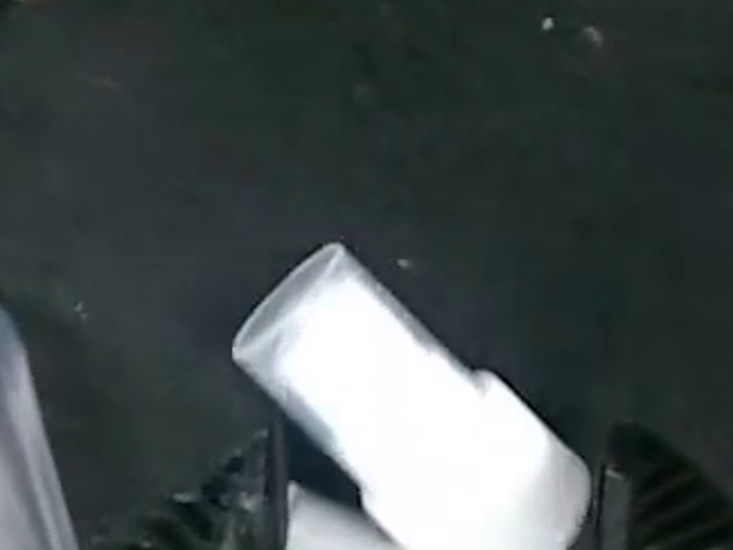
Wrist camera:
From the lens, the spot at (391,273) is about 12.7 centimetres away.
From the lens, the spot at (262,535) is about 12.2 centimetres away.
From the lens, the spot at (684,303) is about 12.4 centimetres away.
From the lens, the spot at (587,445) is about 13.6 centimetres away.
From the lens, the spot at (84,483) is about 14.5 centimetres away.
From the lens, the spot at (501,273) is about 12.6 centimetres away.
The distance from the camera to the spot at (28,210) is 12.6 centimetres.
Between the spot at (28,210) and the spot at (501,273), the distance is 5.9 centimetres.
